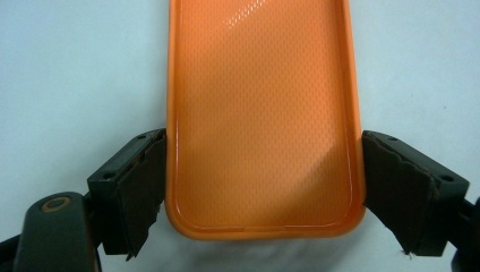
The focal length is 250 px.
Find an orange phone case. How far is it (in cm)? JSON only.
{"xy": [265, 181], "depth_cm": 8.7}
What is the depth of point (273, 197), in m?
0.086
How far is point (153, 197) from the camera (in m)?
0.077
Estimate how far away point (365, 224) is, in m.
0.104
